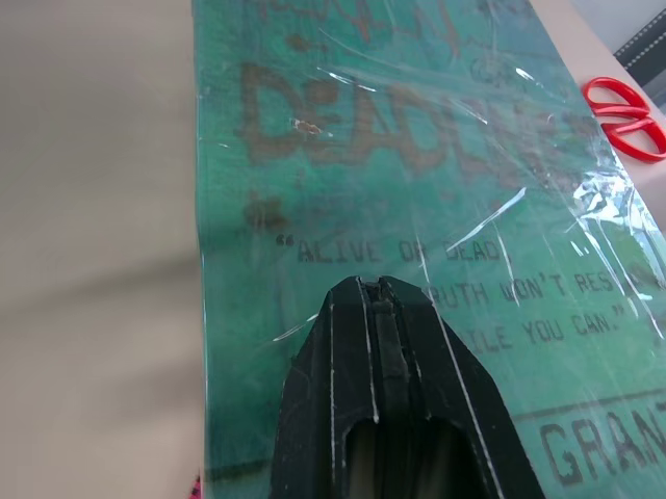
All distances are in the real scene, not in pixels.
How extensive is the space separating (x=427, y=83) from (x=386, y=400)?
0.133 metres

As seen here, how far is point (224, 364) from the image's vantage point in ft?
0.302

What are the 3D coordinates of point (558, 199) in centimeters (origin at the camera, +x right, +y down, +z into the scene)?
(8.5, -1.9, 15.1)

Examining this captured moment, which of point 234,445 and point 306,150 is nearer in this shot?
point 234,445

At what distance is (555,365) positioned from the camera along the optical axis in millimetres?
116

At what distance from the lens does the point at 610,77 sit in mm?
351

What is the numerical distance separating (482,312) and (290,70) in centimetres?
10.0

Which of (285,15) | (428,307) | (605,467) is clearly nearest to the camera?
(428,307)

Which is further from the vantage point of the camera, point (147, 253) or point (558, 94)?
point (558, 94)

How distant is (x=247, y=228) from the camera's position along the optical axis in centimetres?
10.9

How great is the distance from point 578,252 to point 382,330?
0.105 meters

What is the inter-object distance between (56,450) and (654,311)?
19.2 cm

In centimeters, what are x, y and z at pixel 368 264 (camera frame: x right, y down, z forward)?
(1.1, 0.4, 11.3)

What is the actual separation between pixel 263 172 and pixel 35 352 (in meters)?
0.087

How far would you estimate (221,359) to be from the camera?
9.3cm

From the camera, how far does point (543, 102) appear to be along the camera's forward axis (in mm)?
179

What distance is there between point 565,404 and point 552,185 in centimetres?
8.1

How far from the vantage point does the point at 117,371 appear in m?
0.123

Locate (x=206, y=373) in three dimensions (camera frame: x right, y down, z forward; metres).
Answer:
(-0.027, 0.028, 0.091)

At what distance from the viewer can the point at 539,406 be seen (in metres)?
0.107

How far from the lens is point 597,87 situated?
0.321 meters

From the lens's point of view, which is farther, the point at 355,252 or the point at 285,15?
the point at 285,15

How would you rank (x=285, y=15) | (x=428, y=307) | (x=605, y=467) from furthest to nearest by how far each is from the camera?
1. (x=285, y=15)
2. (x=605, y=467)
3. (x=428, y=307)
